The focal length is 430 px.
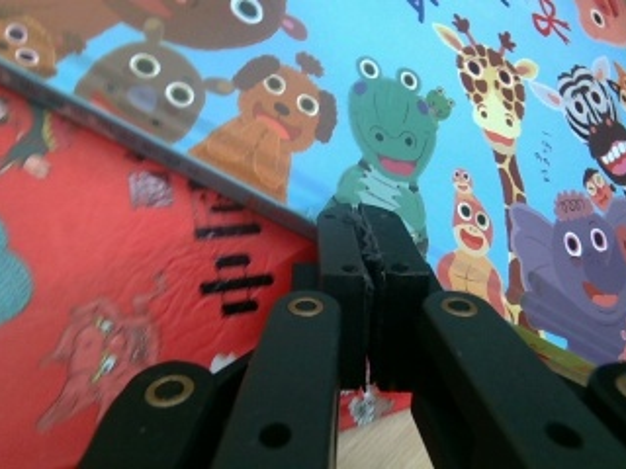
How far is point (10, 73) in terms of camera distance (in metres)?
0.083

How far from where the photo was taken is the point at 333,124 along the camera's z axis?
0.345 ft

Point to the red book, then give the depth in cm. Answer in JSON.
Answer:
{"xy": [75, 264], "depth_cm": 8.9}

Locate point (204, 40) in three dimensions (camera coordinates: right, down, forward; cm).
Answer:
(-2.4, -4.4, 9.5)

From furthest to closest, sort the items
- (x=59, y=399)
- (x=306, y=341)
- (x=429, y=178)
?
(x=429, y=178), (x=59, y=399), (x=306, y=341)

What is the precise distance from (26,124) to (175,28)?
0.038 meters

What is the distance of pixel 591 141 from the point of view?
0.170 meters

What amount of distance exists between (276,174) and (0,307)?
2.41 inches

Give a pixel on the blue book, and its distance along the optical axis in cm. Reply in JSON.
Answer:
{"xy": [486, 118], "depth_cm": 13.9}

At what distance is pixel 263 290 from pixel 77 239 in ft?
0.140

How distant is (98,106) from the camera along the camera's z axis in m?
0.088

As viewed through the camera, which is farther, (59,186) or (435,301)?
(59,186)

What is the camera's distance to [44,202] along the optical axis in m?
0.089

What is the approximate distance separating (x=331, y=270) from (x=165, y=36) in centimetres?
6.3

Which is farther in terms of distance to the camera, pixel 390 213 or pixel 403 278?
pixel 390 213

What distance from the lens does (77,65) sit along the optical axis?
84 millimetres

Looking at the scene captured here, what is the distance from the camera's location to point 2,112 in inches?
3.54

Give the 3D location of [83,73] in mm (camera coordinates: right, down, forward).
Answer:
(-46, -32, 84)

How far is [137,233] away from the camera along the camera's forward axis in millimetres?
96
